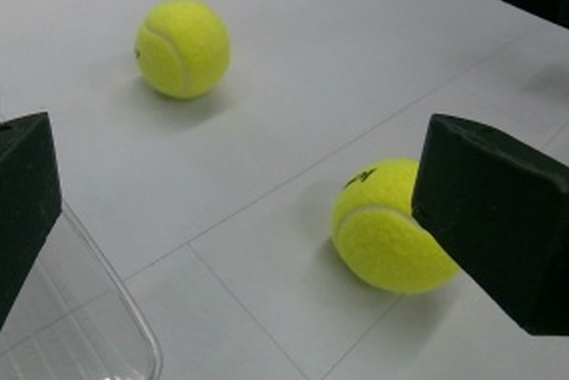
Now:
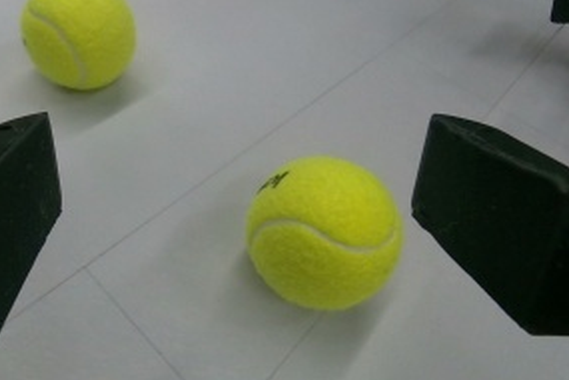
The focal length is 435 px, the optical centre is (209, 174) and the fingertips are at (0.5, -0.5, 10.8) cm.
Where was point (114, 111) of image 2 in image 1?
[205, 118]
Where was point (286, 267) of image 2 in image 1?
[374, 247]
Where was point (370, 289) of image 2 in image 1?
[448, 272]
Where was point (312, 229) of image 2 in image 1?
[399, 214]
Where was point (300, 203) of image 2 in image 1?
[389, 192]
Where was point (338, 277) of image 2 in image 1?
[421, 257]
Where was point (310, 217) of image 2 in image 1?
[398, 204]
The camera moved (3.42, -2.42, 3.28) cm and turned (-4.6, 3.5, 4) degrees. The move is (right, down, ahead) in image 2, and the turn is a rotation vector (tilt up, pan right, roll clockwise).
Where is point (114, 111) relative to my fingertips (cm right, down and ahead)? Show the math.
In image 1: (205, 118)
Lens distortion: small
With the camera's turn undone = (205, 118) rotated by (4.6, -3.5, -4) degrees = (173, 83)
Parallax in x = 173 - 114 = 59 px
Pixels from centre = 173 - 209 = -36 px
Depth = (focal length * move right - pixels from centre * move ahead) / parallax = (435 * 3.42 - (-36) * 3.28) / 59 = (1487.7 - (-118.08)) / 59 = 1605.78 / 59 = 27.2 cm
Right of the camera = (x - centre x) * depth / focal length = (114 - 209) * 27.2 / 435 = -5.9 cm
Down from the camera = (y - centre y) * depth / focal length = (111 - 174) * 27.2 / 435 = -3.9 cm
Offset = (right, down, depth) - fingertips = (-5.9, -3.9, 27.2) - (0.5, -0.5, 10.8) = (-6.4, -3.4, 16.4) cm
Between the fingers? no
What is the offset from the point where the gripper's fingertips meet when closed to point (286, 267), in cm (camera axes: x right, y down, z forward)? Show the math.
In image 1: (374, 247)
Lens distortion: small
With the camera's turn undone = (374, 247) rotated by (4.6, -3.5, -4) degrees = (346, 200)
Parallax in y = 200 - 267 = -67 px
Pixels from centre = 200 - 174 = 26 px
Depth = (focal length * move down - pixels from centre * move ahead) / parallax = (435 * (-2.42) - 26 * 3.28) / (-67) = (-1052.7 - 85.28) / (-67) = -1137.98 / (-67) = 17.0 cm
Right of the camera = (x - centre x) * depth / focal length = (286 - 209) * 17.0 / 435 = 3.0 cm
Down from the camera = (y - centre y) * depth / focal length = (267 - 174) * 17.0 / 435 = 3.6 cm
Offset = (right, down, depth) - fingertips = (3.0, 3.6, 17.0) - (0.5, -0.5, 10.8) = (2.5, 4.1, 6.2) cm
Between the fingers? no
